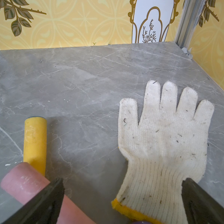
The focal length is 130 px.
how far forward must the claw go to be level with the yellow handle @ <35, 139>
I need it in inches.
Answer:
The yellow handle @ <35, 139> is 2.4 in ahead.
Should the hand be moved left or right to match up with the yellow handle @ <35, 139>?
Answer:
I'd say left.
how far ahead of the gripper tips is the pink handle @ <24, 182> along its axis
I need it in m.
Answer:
Around 0.012 m to go.
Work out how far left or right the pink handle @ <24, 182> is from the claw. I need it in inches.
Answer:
About 3.4 in left.
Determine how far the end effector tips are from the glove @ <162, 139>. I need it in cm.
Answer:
It's 10.9 cm.
